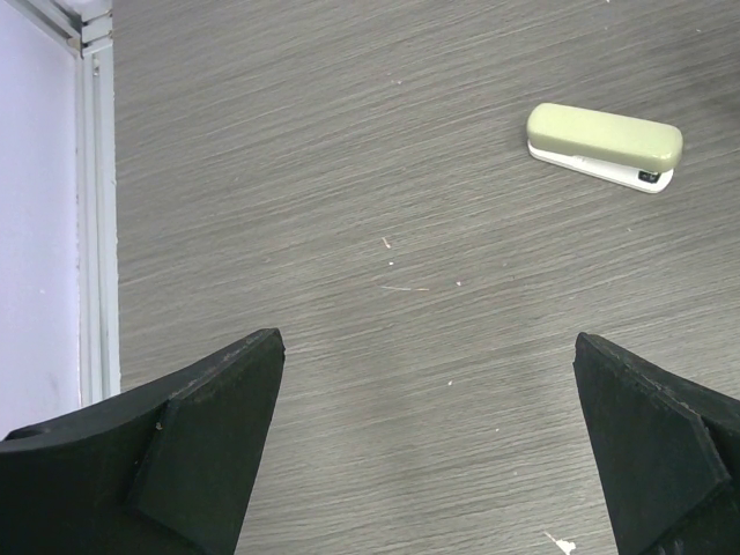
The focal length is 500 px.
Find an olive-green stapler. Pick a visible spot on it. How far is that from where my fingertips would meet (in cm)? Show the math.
Where the fingertips would meet: pixel (424, 340), depth ≈ 14.9 cm
Olive-green stapler: pixel (605, 146), depth ≈ 33.1 cm
Forward = object depth - fingertip depth = 33.1 - 14.9 = 18.2 cm
Right of the fingertips ≈ 11.6 cm
Down from the fingertips ≈ -10.6 cm
Total distance = sqrt(forward^2 + right^2 + down^2) = sqrt(18.2^2 + 11.6^2 + (-10.6)^2) = 24.0 cm
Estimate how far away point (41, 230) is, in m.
0.479
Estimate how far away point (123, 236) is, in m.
0.447
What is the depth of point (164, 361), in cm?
40.6
